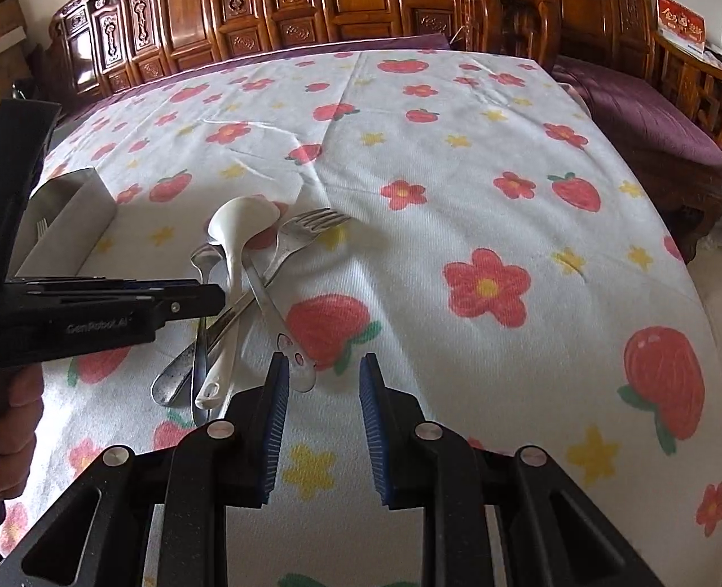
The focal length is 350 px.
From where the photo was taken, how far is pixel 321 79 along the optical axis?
430mm

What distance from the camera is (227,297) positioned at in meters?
0.203

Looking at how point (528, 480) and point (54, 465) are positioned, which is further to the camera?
point (54, 465)

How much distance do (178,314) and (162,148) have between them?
1.039 feet

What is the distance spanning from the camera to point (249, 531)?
0.127m

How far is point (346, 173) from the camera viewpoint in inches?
10.83

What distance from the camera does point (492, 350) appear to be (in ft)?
0.571

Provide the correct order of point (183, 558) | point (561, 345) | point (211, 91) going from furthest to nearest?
1. point (211, 91)
2. point (561, 345)
3. point (183, 558)

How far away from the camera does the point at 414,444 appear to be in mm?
78

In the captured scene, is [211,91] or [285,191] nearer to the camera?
[285,191]

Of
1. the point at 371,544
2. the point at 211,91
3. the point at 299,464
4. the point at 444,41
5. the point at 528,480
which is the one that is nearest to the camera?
the point at 528,480

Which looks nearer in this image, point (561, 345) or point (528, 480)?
point (528, 480)

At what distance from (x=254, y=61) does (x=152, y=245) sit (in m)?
1.007

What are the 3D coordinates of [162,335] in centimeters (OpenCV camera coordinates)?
(-12.5, 2.8, 19.4)

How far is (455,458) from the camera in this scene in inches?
2.84

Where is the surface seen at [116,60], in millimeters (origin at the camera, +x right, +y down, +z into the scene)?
(-1105, -1087, 1034)

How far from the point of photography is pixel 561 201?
23.8 cm

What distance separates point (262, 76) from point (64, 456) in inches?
22.71

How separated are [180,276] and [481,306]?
201 mm

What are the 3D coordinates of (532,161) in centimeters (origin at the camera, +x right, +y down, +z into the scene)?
(15.9, -11.7, 27.2)

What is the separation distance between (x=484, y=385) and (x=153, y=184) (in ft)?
1.156

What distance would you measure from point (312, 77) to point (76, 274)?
417 millimetres

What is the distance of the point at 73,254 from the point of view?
23.1 cm
